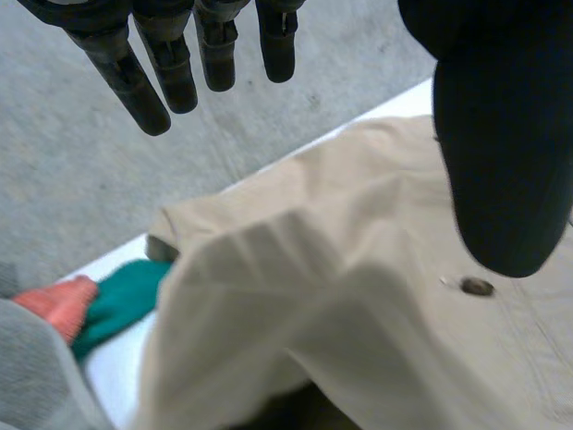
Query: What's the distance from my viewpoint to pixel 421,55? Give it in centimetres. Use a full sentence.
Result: In this image, the depth of pixel 421,55 is roughly 84.0 centimeters.
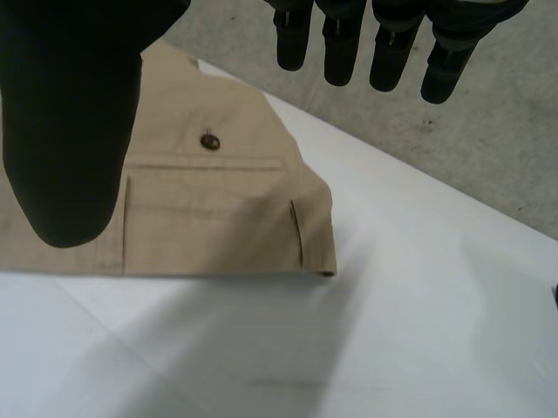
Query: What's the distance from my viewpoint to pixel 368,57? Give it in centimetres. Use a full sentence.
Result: In this image, the depth of pixel 368,57 is roughly 57.1 centimeters.
